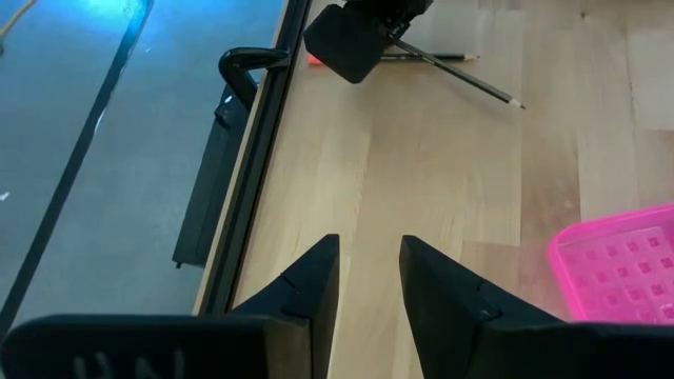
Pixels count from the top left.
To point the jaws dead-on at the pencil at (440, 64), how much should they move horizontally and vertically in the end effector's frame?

Shift 9.2 cm right and 6.0 cm up.

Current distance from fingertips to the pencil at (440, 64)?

I estimate 29.6 cm.

